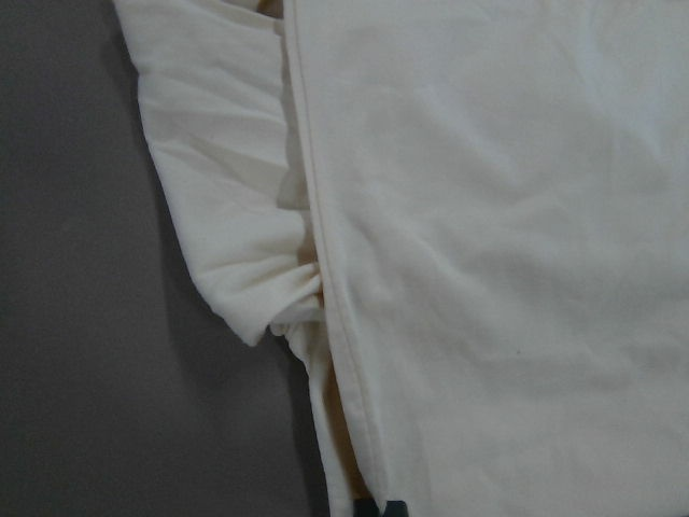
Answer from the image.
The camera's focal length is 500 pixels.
The distance between the lens and point (126, 322) is 16.1 centimetres.
The estimated depth of point (629, 366) from the camera is 18.6 centimetres.
Judging by eye, point (322, 122) is 17.6 centimetres from the camera.
The depth of point (250, 379) is 16.5 centimetres.
The range from the camera to point (83, 43) is 17.7 centimetres.
The real-world distance between point (559, 421) and point (629, 366) is approximately 3.5 centimetres.
